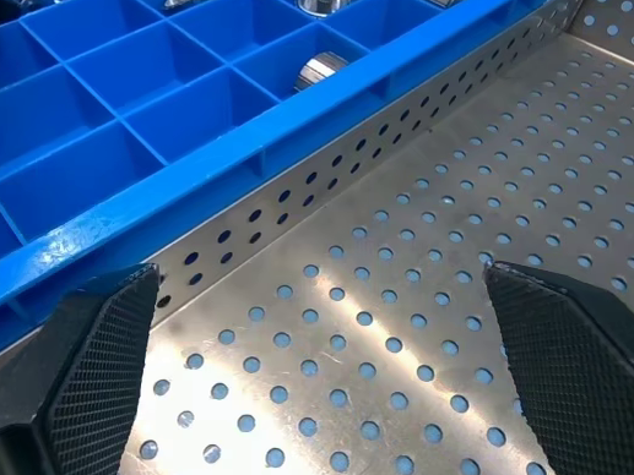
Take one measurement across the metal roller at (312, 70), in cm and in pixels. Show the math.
Real size ≈ 2.6 cm
Edges: (297, 79), (340, 56)
Size in pixels = sqrt((340 - 297)^2 + (79 - 56)^2) = 49 px
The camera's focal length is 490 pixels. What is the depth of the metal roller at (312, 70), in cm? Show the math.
Distance from the camera = focal length * real size / size in pixels = 490 * 2.6 / 49 = 26.0 cm
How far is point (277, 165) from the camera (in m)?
0.198
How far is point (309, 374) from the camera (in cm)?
19.2
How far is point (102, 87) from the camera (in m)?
0.260
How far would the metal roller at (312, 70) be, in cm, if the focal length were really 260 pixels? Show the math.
Distance from the camera = focal length * real size / size in pixels = 260 * 2.6 / 49 = 13.8 cm
